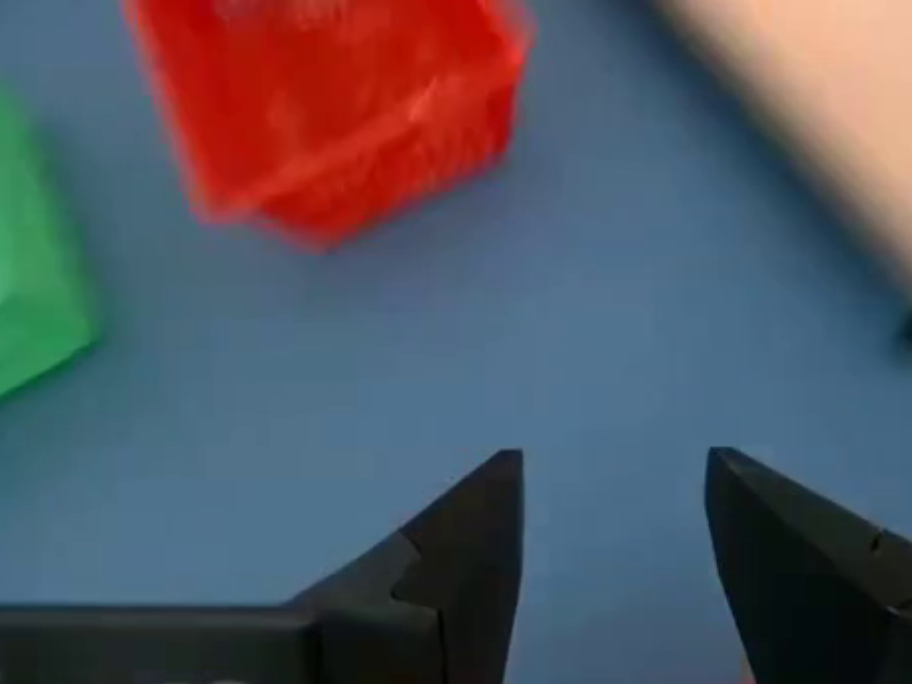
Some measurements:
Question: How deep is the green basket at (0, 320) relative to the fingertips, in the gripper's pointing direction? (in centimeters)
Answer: 11.0

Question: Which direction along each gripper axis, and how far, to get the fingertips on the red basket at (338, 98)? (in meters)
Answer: left 0.100; up 0.066; forward 0.197

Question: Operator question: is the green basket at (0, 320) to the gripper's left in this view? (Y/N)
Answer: Y

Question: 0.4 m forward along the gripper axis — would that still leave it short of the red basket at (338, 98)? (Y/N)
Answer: N

